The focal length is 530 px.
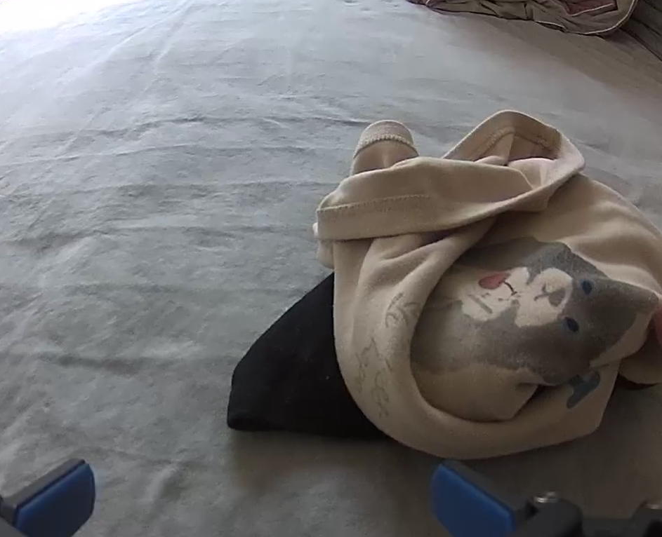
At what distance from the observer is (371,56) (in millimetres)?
654

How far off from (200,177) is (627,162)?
1.413ft

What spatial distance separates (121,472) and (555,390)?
20.0cm

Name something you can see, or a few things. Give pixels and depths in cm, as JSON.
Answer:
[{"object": "black garment", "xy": [298, 366], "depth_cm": 25.2}, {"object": "grey bed", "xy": [59, 212], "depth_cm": 37.1}]

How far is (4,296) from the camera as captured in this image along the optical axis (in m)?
0.299

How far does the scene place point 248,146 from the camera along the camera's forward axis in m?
0.448

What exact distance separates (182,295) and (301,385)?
0.344 ft

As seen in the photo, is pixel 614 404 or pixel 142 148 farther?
pixel 142 148

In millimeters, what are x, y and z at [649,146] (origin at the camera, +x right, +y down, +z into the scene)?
(377, -155, 524)

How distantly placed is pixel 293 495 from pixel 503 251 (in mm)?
152

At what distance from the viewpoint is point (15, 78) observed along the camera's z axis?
639 millimetres

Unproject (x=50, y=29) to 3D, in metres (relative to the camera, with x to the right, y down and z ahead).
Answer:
(-0.528, -0.499, 0.858)

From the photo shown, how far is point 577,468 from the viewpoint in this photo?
0.744 ft

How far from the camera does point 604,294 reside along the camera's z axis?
200mm

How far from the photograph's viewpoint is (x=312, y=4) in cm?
88.2

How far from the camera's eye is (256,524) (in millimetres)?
203

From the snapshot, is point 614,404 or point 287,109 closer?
point 614,404

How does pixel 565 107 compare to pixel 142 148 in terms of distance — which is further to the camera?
pixel 565 107
